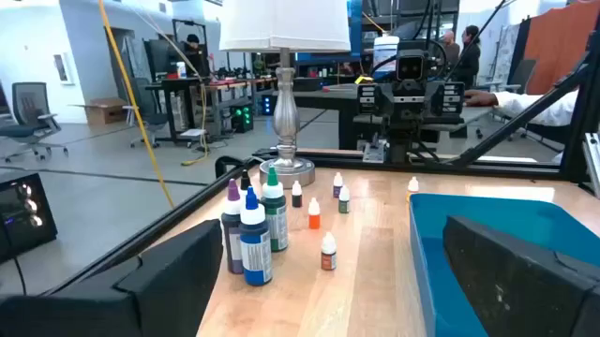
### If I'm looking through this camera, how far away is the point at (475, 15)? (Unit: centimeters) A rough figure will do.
400 cm

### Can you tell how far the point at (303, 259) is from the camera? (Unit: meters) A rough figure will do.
0.40 m

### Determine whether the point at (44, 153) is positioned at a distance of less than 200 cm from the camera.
Nope

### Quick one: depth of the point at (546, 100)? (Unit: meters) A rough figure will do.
0.61 m

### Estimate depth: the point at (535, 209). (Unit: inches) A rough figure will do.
15 in

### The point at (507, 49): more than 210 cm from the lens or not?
Yep

